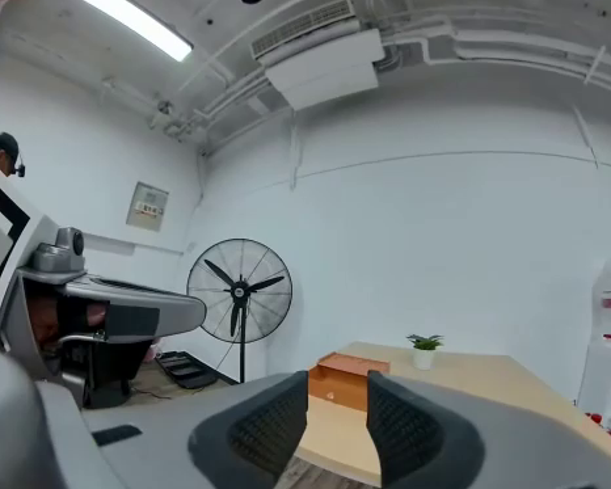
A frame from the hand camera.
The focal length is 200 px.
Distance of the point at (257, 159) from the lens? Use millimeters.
Depth: 2215 mm.

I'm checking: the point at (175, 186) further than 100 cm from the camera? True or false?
True.

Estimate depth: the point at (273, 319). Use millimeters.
That's 1380 mm.

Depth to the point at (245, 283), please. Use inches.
About 54.3 in from the camera.

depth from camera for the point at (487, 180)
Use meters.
I'd say 0.957 m.

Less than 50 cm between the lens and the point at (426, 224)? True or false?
False.

